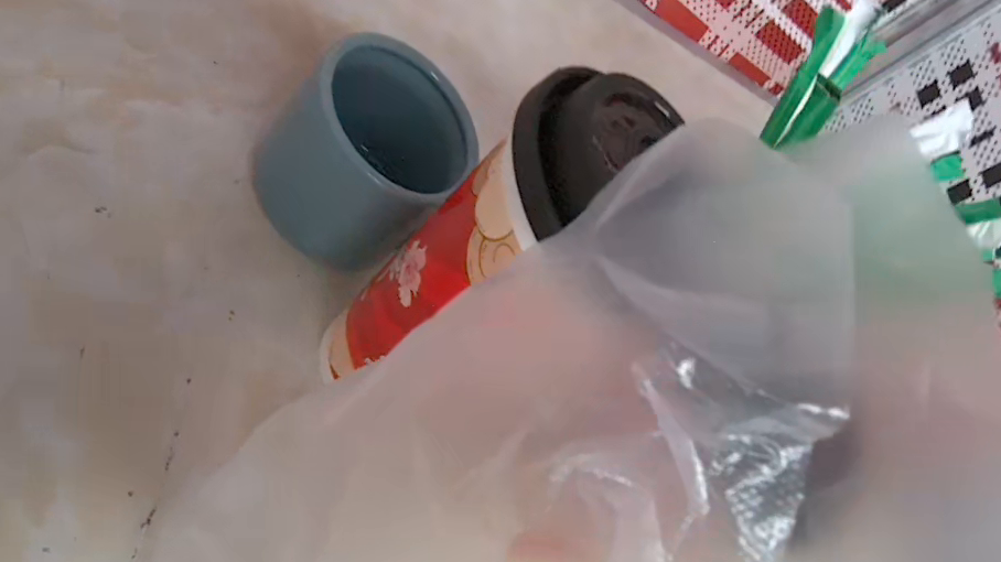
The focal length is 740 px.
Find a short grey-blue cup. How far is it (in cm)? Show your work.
Position in the image: (333, 211)
Edges: (285, 239), (437, 69)
Size in the image = sqrt((437 - 285)^2 + (239 - 69)^2) = 228 px
Actual size ≈ 9.9 cm
Distance from the camera = focal length * actual size / size in the image = 740 * 9.9 / 228 = 32.1 cm
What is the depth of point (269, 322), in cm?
32.5
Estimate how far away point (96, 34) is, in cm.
30.7
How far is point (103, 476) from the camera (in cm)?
26.4
